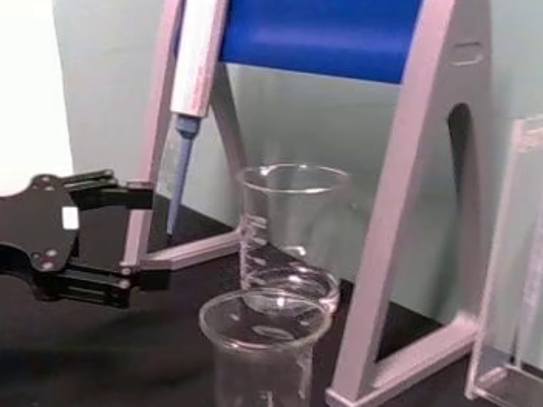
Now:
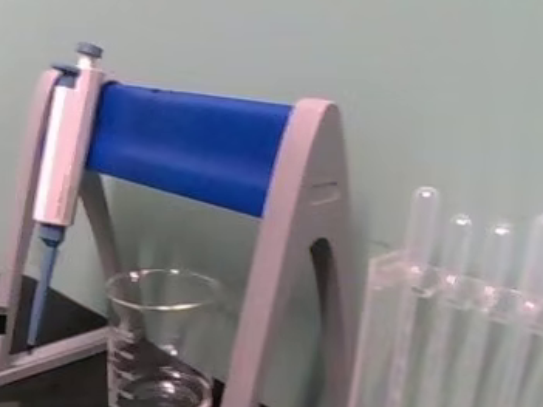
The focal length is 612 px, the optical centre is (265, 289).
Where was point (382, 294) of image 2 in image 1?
[527, 158]
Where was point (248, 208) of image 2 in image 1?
[386, 76]
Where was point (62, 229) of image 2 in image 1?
[198, 121]
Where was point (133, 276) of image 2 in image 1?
[263, 170]
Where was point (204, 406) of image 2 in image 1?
[333, 298]
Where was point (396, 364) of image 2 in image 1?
[539, 235]
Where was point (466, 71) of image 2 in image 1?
out of view
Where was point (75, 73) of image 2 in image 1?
out of view
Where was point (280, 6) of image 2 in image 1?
out of view
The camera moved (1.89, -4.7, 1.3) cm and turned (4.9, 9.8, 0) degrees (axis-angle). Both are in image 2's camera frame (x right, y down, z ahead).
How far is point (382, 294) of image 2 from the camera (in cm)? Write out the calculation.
Same point in image 1: (527, 158)
Lens distortion: small
With the camera's turn undone = (527, 158) rotated by (-4.9, -9.8, 0) degrees = (408, 218)
Parallax in y = 218 − 294 = -76 px
Pixels from centre = 218 − 289 = -71 px
Depth = (focal length × move down − pixels from centre × move ahead) / parallax = (612 × (-4.7) − (-71) × 1.3) / (-76) = (-2876.4 − (-92.3)) / (-76) = -2784.1 / (-76) = 36.6 cm
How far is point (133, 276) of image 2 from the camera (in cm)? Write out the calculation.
Same point in image 1: (263, 170)
Lens distortion: small
With the camera's turn undone = (263, 170) rotated by (-4.9, -9.8, 0) degrees = (158, 222)
Parallax in y = 222 − 276 = -54 px
Pixels from centre = 222 − 289 = -67 px
Depth = (focal length × move down − pixels from centre × move ahead) / parallax = (612 × (-4.7) − (-67) × 1.3) / (-54) = (-2876.4 − (-87.1)) / (-54) = -2789.3 / (-54) = 51.7 cm
